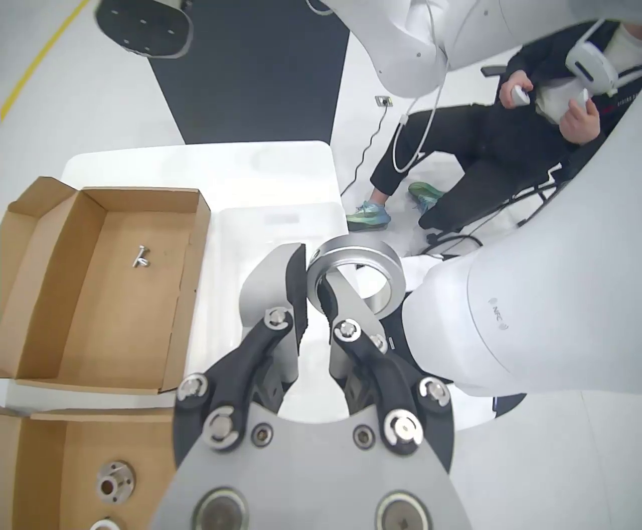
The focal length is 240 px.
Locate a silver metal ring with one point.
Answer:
[356, 273]

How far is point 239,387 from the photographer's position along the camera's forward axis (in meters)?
0.068

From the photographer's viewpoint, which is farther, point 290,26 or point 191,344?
point 290,26

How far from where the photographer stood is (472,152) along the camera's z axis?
979mm

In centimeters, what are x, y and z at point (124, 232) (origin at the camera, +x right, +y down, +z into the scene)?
(-35.5, -6.8, 43.6)

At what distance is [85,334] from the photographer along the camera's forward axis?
36.9 centimetres

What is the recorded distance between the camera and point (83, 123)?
1.452 metres

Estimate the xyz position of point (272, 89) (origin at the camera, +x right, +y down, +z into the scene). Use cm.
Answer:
(-17.1, -75.2, 97.6)

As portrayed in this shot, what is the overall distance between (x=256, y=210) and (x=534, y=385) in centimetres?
45.0

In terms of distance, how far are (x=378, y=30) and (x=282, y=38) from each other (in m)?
0.737

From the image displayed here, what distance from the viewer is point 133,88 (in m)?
1.626

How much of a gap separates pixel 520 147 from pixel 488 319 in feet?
2.741

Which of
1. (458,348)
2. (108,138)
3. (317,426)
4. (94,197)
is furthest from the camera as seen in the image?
(108,138)

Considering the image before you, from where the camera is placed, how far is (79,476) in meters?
0.298

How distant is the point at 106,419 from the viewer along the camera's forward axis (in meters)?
0.277

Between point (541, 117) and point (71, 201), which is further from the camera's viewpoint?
point (541, 117)

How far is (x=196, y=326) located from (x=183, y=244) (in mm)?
156

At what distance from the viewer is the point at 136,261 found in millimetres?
410
